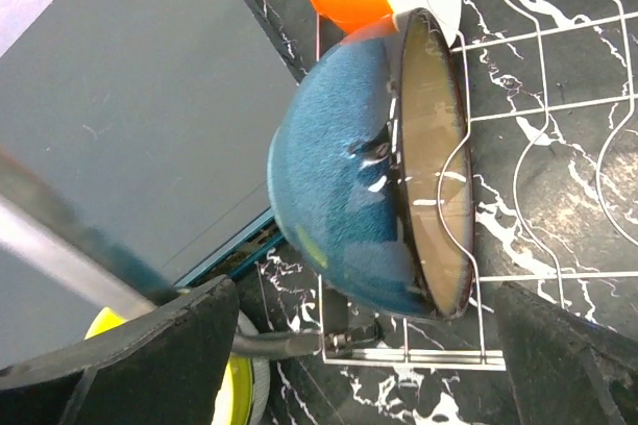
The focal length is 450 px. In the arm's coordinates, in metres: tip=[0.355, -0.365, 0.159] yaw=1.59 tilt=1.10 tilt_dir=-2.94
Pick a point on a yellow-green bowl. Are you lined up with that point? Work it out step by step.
Yellow-green bowl: pixel (231, 406)
Going straight down, the gripper lands at: (368, 287)
Error right in the image ≈ -0.096 m
Error up in the image ≈ -0.054 m
Image right, in the arm's axes = (cos(yaw), sin(yaw)) = (cos(1.59), sin(1.59)) = (-0.019, 1.000)
Image up, in the arm's axes = (-sin(yaw), cos(yaw)) = (-1.000, -0.019)
Move = error right × image right + error up × image up = -0.096 × (-0.019, 1.000) + (-0.054) × (-1.000, -0.019) = (0.056, -0.095) m
Target = tip + move = (0.355, -0.365) + (0.056, -0.095) = (0.411, -0.460) m
Length of the move = √(0.056² + (-0.095)²) = 0.110 m
Lined up (within 0.02 m)? 0.110 ≥ 0.02, so no
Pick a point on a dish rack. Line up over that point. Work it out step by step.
Dish rack: pixel (606, 104)
Going straight down, the gripper lands at: (368, 287)
Error right in the image ≈ 0.099 m
Error up in the image ≈ 0.109 m
Image right, in the arm's axes = (cos(yaw), sin(yaw)) = (cos(1.59), sin(1.59)) = (-0.019, 1.000)
Image up, in the arm's axes = (-sin(yaw), cos(yaw)) = (-1.000, -0.019)
Move = error right × image right + error up × image up = 0.099 × (-0.019, 1.000) + 0.109 × (-1.000, -0.019) = (-0.111, 0.097) m
Target = tip + move = (0.355, -0.365) + (-0.111, 0.097) = (0.244, -0.268) m
Length of the move = √((-0.111)² + 0.097²) = 0.147 m
Lined up already (within 0.02 m)? 0.147 ≥ 0.02, so no
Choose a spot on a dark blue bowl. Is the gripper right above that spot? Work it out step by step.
Dark blue bowl: pixel (345, 188)
Going straight down, the gripper lands at: (368, 287)
Error right in the image ≈ 0.000 m
Error up in the image ≈ 0.029 m
Image right, in the arm's axes = (cos(yaw), sin(yaw)) = (cos(1.59), sin(1.59)) = (-0.019, 1.000)
Image up, in the arm's axes = (-sin(yaw), cos(yaw)) = (-1.000, -0.019)
Move = error right × image right + error up × image up = 0.000 × (-0.019, 1.000) + 0.029 × (-1.000, -0.019) = (-0.029, -0.001) m
Target = tip + move = (0.355, -0.365) + (-0.029, -0.001) = (0.326, -0.366) m
Length of the move = √((-0.029)² + (-0.001)²) = 0.029 m
Lined up (within 0.02 m)? 0.029 ≥ 0.02, so no
